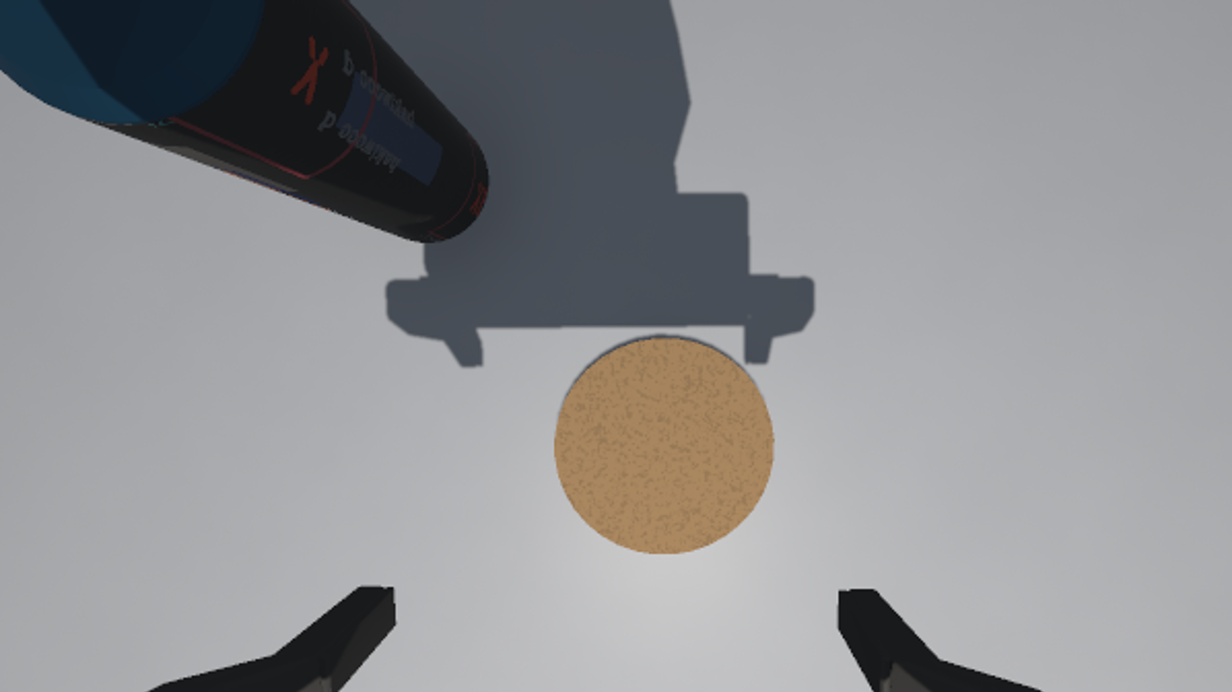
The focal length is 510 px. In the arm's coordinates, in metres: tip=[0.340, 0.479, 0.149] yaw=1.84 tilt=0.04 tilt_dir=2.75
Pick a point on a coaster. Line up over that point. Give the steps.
Coaster: at (664, 445)
Where the gripper would land: (632, 470)
Gap right in the image ≈ 0.013 m
Gap up in the image ≈ 0.011 m
Image right, in the arm's axes = (cos(yaw), sin(yaw)) = (cos(1.84), sin(1.84)) = (-0.266, 0.964)
Image up, in the arm's axes = (-sin(yaw), cos(yaw)) = (-0.964, -0.266)
Move = gap right × image right + gap up × image up = 0.013 × (-0.266, 0.964) + 0.011 × (-0.964, -0.266) = (-0.014, 0.010) m
Target = tip + move = (0.340, 0.479) + (-0.014, 0.010) = (0.326, 0.489) m
Length of the move = √((-0.014)² + 0.010²) = 0.017 m
Already lined up (within 0.02 m)? 0.017 < 0.02, so yes
